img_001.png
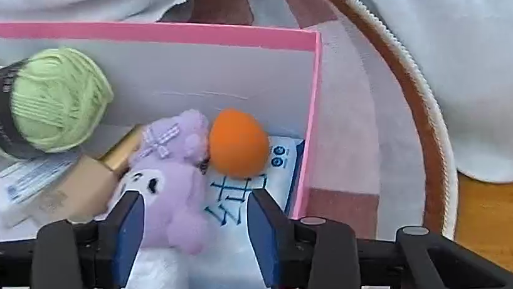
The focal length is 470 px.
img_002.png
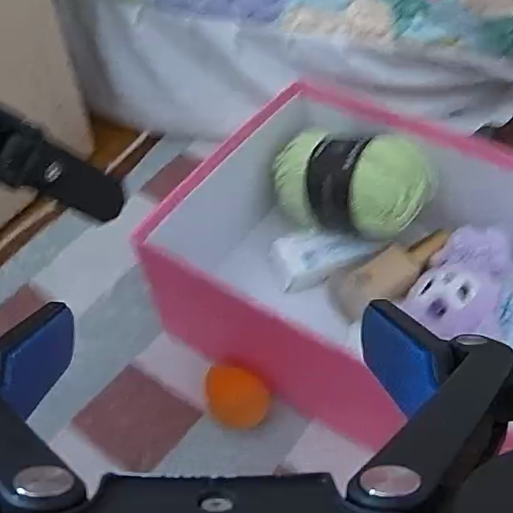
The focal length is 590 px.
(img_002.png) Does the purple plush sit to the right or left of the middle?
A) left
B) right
B)
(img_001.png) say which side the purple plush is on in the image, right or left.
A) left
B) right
A)
